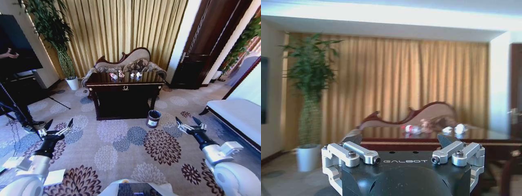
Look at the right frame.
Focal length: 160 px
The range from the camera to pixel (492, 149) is 1.14 metres.
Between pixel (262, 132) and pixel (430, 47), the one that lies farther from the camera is pixel (430, 47).
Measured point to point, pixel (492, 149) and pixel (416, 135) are 0.54 metres apart.
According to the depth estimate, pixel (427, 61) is 3.34 metres from the camera.
